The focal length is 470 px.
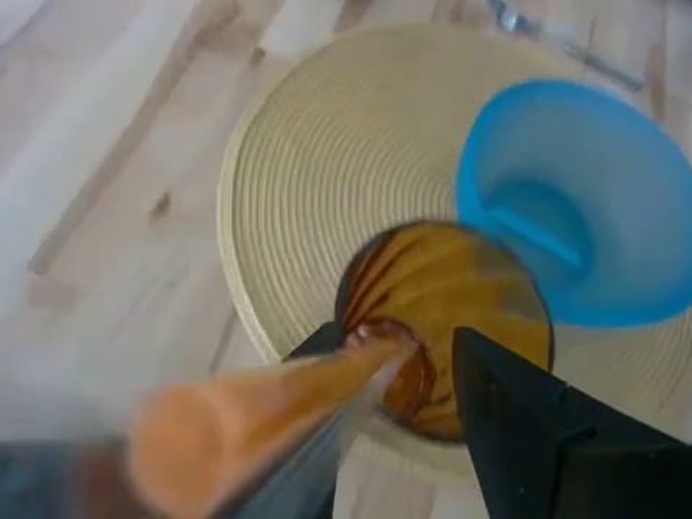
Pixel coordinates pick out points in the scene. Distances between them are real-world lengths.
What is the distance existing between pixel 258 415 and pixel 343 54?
0.357m

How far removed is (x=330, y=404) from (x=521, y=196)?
1.020ft

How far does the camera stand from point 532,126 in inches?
13.02

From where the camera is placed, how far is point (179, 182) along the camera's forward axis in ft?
0.995

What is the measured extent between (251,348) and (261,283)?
3.9 centimetres

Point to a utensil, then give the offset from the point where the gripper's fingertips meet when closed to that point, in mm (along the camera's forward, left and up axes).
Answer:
(250, 408), offset (-43, 27, -1)

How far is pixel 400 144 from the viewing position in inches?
13.69

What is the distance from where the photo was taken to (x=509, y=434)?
0.242ft

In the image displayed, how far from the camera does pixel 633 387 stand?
0.997 feet

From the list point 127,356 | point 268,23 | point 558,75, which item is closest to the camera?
point 127,356

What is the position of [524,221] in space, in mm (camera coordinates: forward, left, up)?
(340, -131, 28)

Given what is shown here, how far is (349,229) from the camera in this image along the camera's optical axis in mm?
312

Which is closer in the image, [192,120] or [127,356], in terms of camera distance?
[127,356]

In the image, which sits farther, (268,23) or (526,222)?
(268,23)

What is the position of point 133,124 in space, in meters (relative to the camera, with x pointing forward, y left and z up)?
(0.313, 0.141, 0.089)

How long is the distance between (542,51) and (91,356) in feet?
1.431

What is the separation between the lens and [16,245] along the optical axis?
26.9cm

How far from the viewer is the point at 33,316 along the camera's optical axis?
0.841 ft
